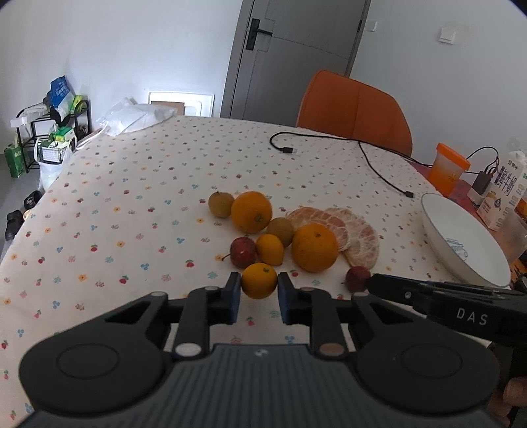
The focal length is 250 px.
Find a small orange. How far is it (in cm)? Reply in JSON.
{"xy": [315, 247], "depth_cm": 20.0}
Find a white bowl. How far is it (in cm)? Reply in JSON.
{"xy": [461, 243], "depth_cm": 31.2}
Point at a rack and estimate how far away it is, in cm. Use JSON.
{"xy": [83, 107], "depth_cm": 124.1}
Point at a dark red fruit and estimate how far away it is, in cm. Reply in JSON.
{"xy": [357, 274], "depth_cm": 20.1}
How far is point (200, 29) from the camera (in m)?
1.21
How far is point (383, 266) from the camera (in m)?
0.24
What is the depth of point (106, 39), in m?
1.06
